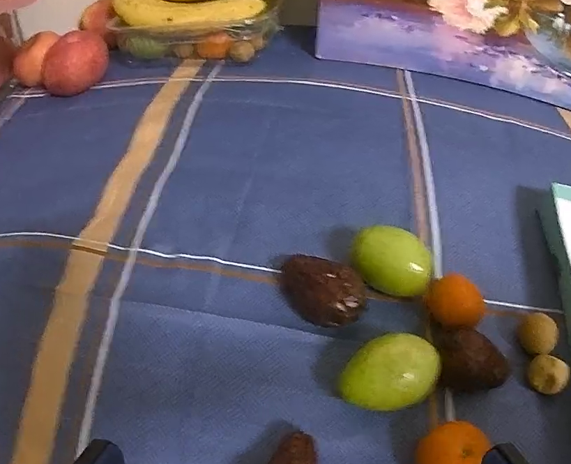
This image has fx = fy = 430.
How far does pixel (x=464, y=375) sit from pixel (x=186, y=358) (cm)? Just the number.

15.1

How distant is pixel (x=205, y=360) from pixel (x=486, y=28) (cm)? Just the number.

43.2

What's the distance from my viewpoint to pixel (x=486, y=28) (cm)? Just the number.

39.6

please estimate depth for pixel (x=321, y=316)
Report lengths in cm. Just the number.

22.7

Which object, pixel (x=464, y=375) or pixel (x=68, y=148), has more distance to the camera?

pixel (x=68, y=148)

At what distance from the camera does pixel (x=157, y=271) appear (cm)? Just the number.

26.2

